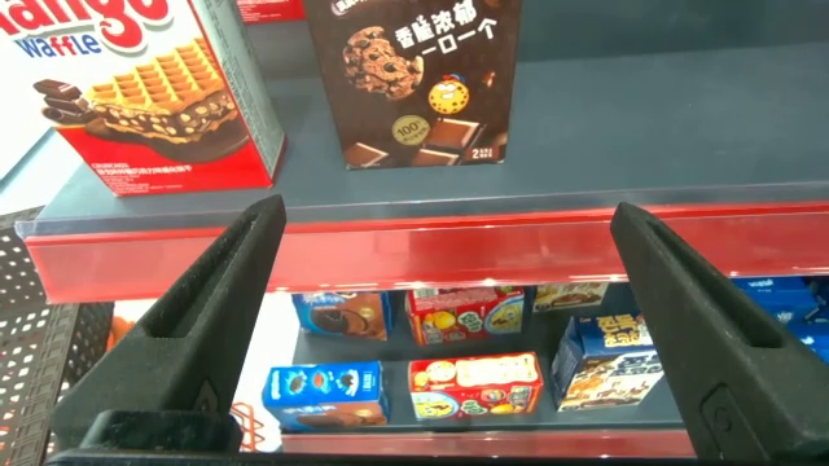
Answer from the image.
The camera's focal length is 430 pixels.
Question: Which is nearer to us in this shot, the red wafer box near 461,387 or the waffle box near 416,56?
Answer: The waffle box

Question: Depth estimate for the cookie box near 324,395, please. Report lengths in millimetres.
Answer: 479 millimetres

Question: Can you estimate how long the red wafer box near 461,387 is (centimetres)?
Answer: 15.0 centimetres

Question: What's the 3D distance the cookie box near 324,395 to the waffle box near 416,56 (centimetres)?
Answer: 40.3 centimetres

